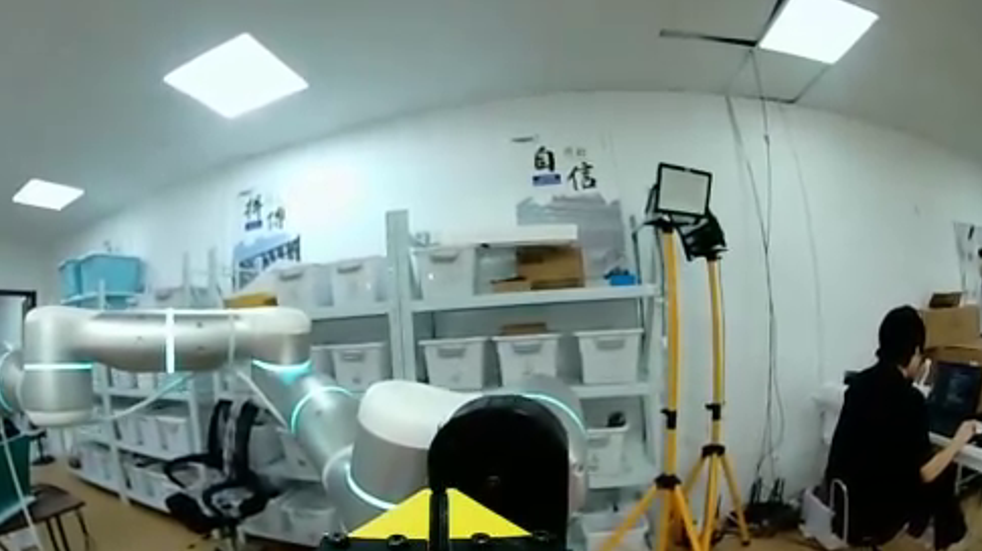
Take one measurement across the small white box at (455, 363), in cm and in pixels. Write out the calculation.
Real size ≈ 26.0 cm
Edges: (426, 363), (484, 363)
Apparent size = 484 − 426 = 58 px
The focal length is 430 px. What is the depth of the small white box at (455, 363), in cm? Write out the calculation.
Depth = focal length × real size / apparent size = 430 × 26.0 / 58 = 192.8 cm
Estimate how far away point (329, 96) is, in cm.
217.3
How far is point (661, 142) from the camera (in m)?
2.09
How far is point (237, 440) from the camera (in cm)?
186.8
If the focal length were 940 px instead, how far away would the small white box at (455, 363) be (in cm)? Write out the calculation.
Depth = focal length × real size / apparent size = 940 × 26.0 / 58 = 421.4 cm
